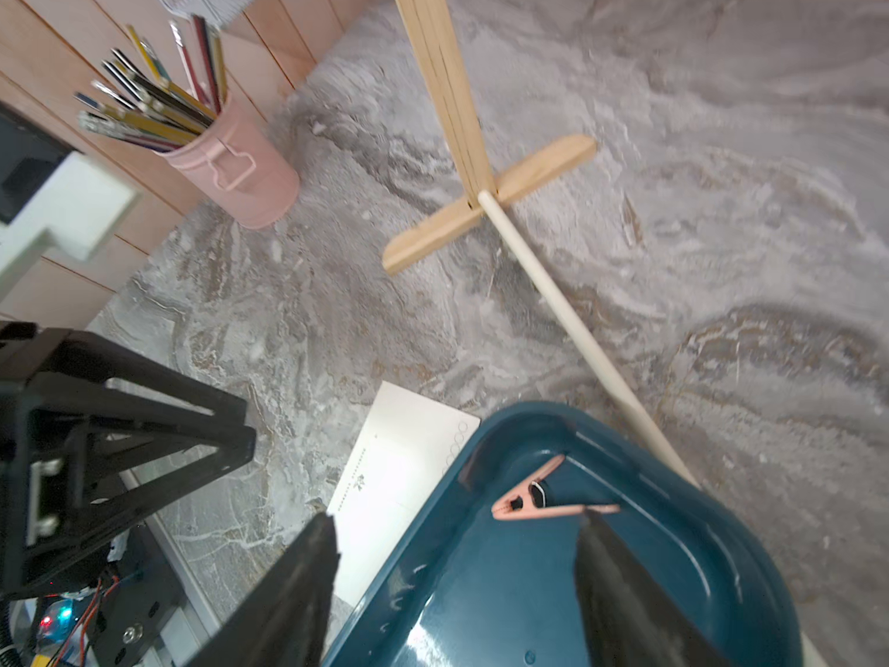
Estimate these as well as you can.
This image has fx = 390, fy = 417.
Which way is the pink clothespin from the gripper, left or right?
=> right
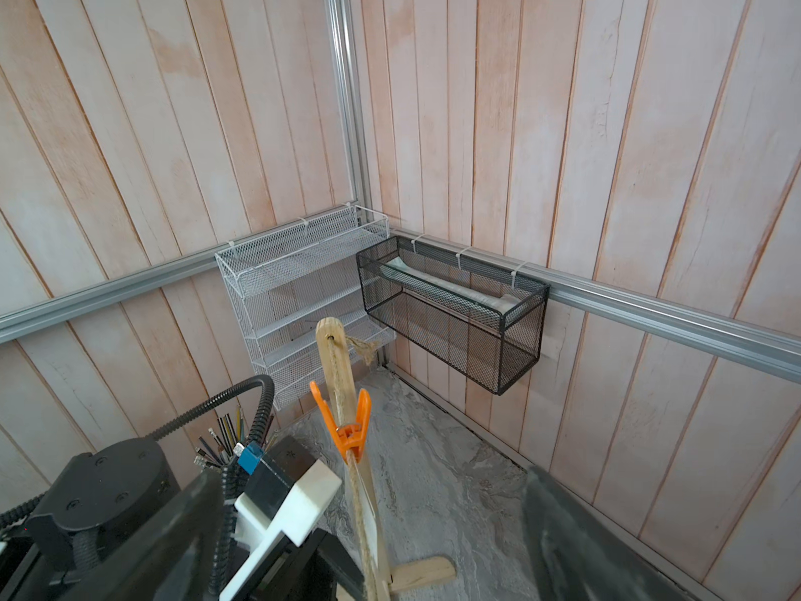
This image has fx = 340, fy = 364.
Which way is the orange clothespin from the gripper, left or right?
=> left
